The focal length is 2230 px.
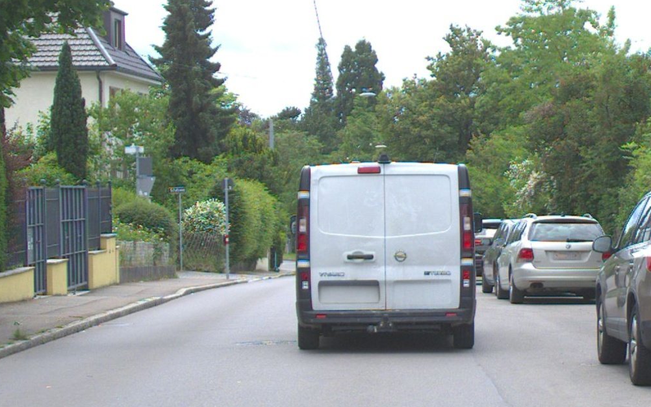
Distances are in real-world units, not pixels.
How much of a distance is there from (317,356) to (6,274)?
13189 millimetres

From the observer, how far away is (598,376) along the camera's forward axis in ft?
64.0

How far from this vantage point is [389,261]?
21.9m

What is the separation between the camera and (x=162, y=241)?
59.6 m

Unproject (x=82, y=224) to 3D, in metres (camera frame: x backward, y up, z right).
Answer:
(-42.87, -0.40, -4.64)

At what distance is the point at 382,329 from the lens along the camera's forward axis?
2193 centimetres

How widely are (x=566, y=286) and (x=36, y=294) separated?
28.3 ft

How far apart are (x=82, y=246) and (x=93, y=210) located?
1.72m

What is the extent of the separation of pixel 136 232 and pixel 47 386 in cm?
3468

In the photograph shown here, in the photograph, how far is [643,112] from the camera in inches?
2228

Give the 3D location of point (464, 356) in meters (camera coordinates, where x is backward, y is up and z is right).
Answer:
(-22.29, -1.53, 1.39)

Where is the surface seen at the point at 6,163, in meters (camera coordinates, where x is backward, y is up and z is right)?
(-34.01, 0.60, -4.84)

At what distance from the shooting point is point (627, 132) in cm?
5578

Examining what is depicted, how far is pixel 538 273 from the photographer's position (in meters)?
36.1

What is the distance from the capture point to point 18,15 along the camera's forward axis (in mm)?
27722

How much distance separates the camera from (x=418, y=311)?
72.0ft

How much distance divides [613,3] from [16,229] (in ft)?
147
